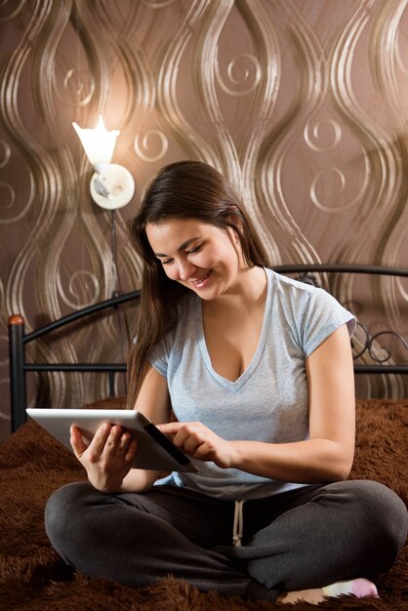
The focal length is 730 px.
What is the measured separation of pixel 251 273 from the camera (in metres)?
1.54

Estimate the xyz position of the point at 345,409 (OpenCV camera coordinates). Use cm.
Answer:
(26, 19, 134)

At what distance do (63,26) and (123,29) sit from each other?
0.25 metres

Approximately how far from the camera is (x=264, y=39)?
8.29ft

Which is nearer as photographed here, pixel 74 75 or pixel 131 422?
pixel 131 422

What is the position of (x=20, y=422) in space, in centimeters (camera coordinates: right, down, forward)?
(-69, 44, 272)

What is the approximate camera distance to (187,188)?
4.63 ft

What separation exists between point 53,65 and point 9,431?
1.43m

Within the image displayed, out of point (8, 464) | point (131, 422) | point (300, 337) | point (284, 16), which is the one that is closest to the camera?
point (131, 422)

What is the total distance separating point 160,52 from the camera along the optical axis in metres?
2.64

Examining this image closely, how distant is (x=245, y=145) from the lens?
256 centimetres

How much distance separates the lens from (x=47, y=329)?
271 centimetres

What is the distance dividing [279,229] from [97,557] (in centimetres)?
152

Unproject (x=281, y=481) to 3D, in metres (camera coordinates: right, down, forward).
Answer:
(0.15, 0.34, 1.39)

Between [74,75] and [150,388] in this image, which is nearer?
[150,388]

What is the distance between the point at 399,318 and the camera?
2422mm

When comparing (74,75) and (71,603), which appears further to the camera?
(74,75)

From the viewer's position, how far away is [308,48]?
2.48 m

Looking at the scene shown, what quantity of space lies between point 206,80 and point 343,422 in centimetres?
165

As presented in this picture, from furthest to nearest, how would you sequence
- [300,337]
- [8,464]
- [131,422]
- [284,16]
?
[284,16], [8,464], [300,337], [131,422]

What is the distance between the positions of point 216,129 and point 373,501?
1696 millimetres

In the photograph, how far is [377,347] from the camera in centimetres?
242

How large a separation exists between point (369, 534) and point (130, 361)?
629 mm
